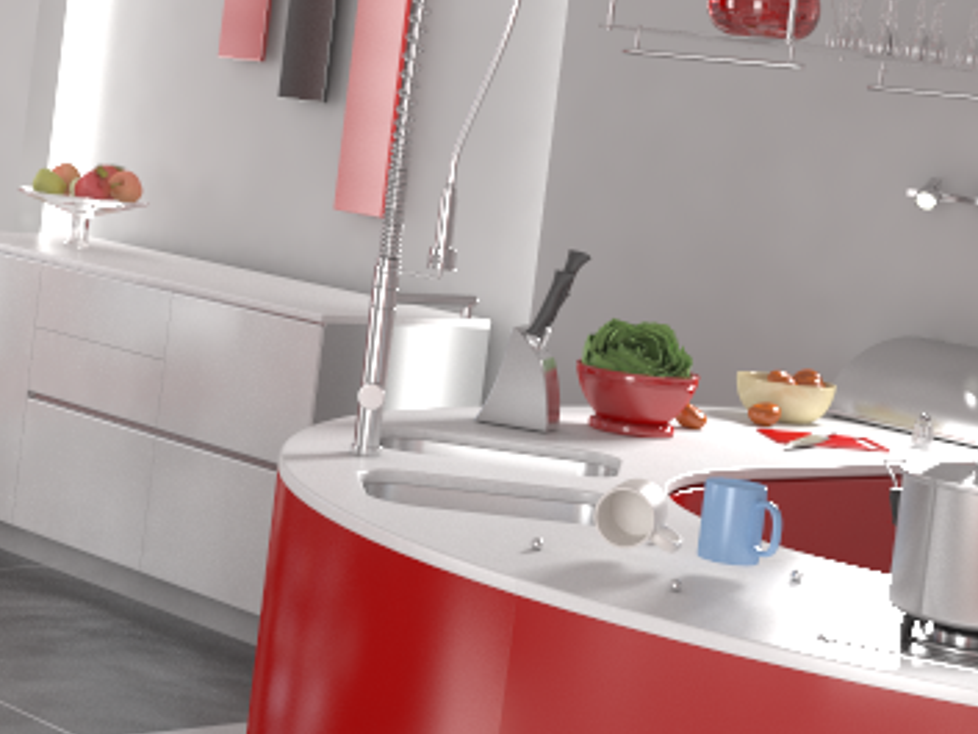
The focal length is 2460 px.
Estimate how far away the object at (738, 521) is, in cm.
318.7
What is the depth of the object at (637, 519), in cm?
321.0
